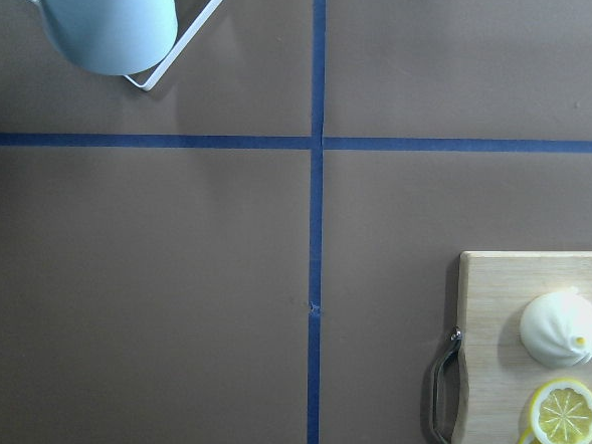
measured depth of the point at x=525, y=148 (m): 0.375
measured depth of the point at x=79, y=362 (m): 0.382
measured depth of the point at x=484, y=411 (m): 0.373
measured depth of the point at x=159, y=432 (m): 0.386
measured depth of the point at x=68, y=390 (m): 0.383
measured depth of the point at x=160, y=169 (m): 0.373
